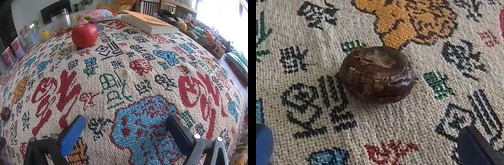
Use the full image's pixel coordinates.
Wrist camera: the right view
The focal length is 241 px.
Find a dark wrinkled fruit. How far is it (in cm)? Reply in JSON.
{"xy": [375, 74], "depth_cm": 12.9}
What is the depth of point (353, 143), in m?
0.131
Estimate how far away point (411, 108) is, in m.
0.148
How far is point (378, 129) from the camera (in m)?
0.138
